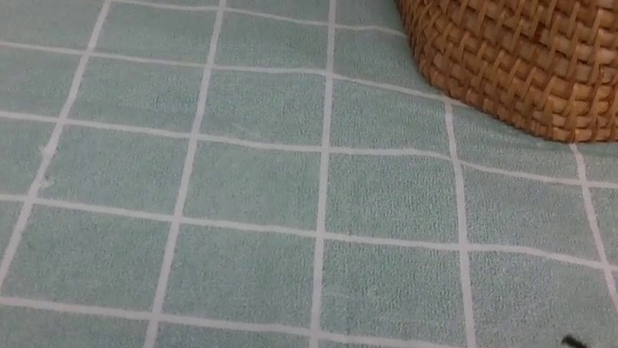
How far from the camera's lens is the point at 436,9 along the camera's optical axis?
32.8cm

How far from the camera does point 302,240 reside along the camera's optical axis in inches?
10.68

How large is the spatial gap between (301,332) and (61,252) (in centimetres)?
8.0

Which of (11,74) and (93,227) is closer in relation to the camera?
(93,227)

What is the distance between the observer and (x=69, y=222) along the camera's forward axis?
264 mm

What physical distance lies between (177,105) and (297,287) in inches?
3.69

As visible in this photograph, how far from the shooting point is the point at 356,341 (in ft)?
0.806

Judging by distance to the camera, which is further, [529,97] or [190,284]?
[529,97]

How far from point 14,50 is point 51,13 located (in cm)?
2.9

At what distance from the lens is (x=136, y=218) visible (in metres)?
0.269

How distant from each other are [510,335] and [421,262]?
3.6cm

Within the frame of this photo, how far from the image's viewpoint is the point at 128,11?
0.349 metres

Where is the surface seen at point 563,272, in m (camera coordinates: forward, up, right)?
(0.276, -0.033, 0.084)

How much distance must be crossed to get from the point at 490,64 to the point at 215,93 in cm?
10.6

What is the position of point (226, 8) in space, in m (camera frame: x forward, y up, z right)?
(0.360, 0.072, -0.036)

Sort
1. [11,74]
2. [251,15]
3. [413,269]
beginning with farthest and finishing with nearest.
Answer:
[251,15] > [11,74] > [413,269]

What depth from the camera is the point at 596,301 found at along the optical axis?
269 mm

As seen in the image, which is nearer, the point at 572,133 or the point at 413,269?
the point at 413,269

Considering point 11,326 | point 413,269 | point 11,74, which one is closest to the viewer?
point 11,326

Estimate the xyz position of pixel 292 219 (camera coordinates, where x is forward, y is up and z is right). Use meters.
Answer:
(0.278, -0.015, -0.006)

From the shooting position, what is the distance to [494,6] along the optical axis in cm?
30.5

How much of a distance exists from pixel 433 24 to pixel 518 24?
37 mm

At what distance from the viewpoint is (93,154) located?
11.31 inches
